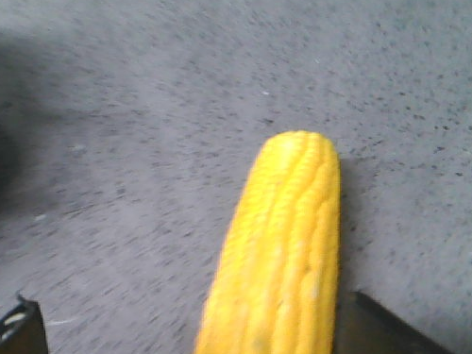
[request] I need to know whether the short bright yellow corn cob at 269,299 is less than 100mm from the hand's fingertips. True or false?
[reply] True
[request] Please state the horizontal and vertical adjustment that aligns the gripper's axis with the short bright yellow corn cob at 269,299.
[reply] 31mm right / 23mm down
